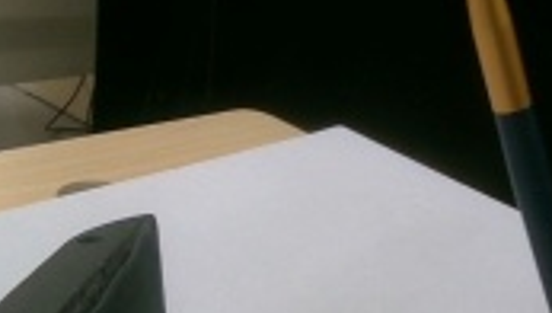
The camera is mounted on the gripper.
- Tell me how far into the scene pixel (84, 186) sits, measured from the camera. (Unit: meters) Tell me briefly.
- The depth of pixel (84, 186) is 0.468 meters.
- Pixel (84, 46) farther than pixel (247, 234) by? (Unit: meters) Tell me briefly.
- Subtracting the depth of pixel (247, 234) from that of pixel (84, 46) gives 1.473 meters.
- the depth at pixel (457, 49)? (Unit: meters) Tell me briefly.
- The distance from the camera to pixel (457, 49) is 1.324 meters.
